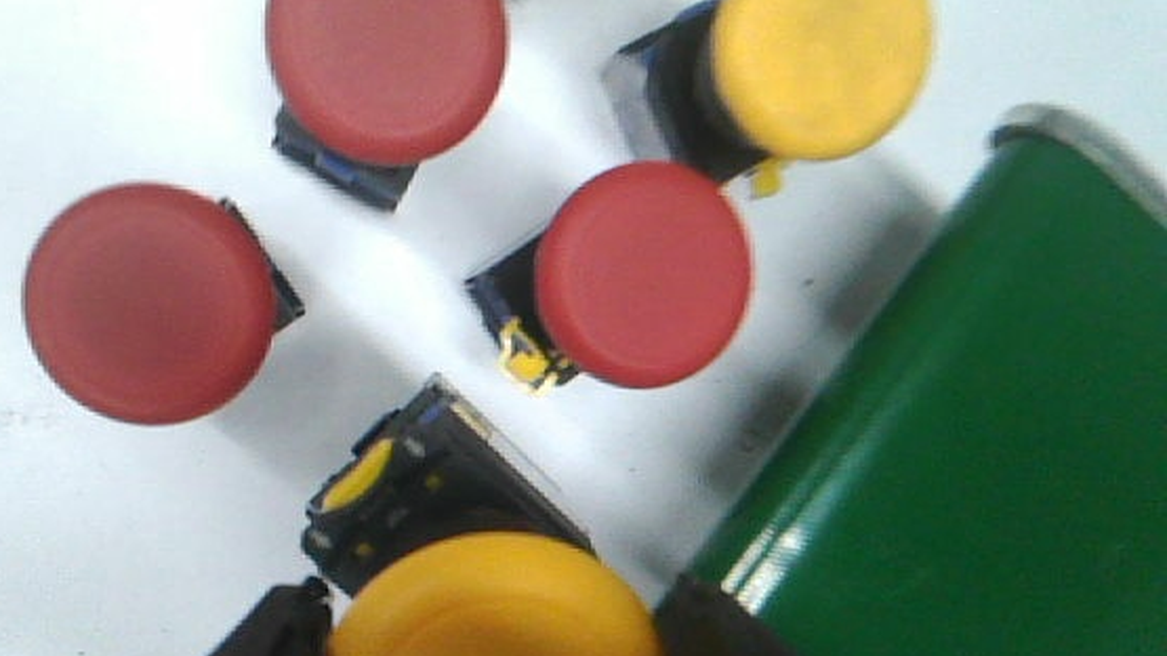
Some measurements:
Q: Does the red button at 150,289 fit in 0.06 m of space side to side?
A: Yes.
